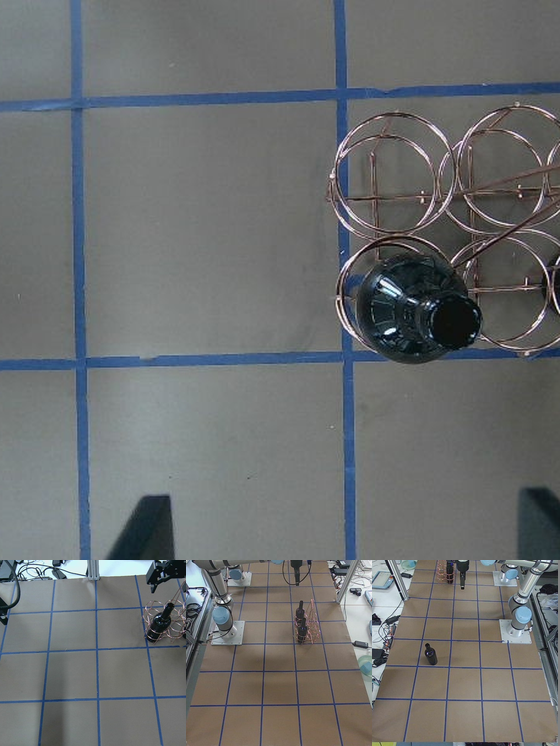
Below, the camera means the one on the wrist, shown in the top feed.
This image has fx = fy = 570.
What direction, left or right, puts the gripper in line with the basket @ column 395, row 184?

From what I can see, right.

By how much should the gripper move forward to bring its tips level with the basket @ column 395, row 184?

0.366 m from the fingertips.

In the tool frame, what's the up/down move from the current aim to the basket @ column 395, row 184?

I'd say 0.124 m up.

